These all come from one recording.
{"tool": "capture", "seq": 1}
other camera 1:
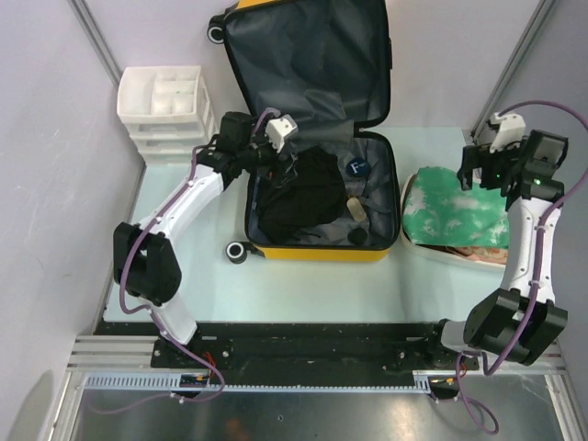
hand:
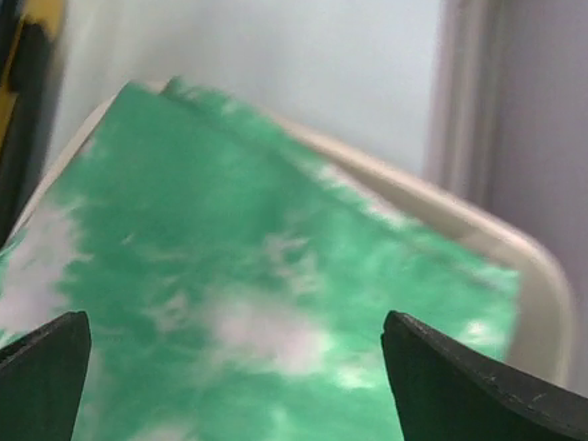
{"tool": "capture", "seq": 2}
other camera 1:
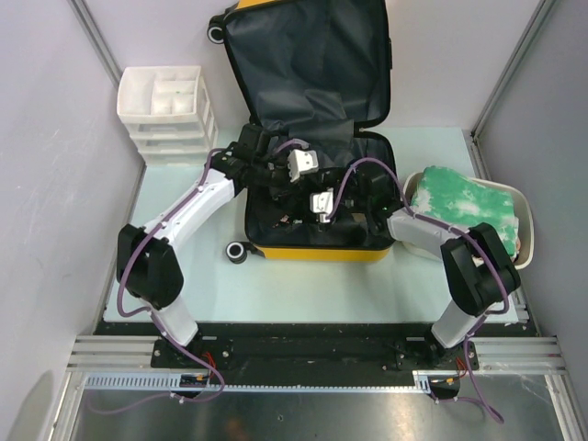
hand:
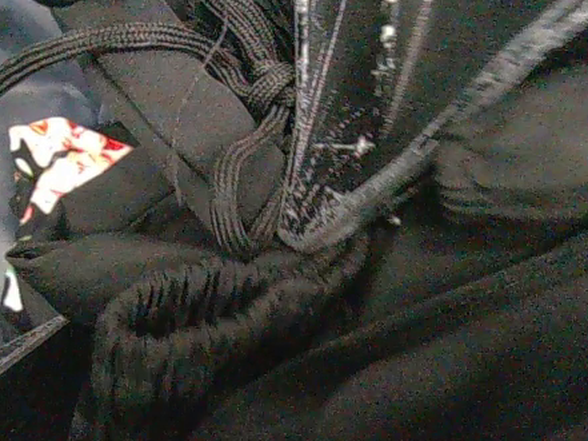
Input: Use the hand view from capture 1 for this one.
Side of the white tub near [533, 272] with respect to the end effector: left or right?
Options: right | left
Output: right
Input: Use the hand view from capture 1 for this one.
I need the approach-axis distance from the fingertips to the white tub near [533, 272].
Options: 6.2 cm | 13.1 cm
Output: 13.1 cm
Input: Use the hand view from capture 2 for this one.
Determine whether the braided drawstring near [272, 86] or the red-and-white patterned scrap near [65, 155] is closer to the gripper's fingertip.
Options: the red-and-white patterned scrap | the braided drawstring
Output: the braided drawstring
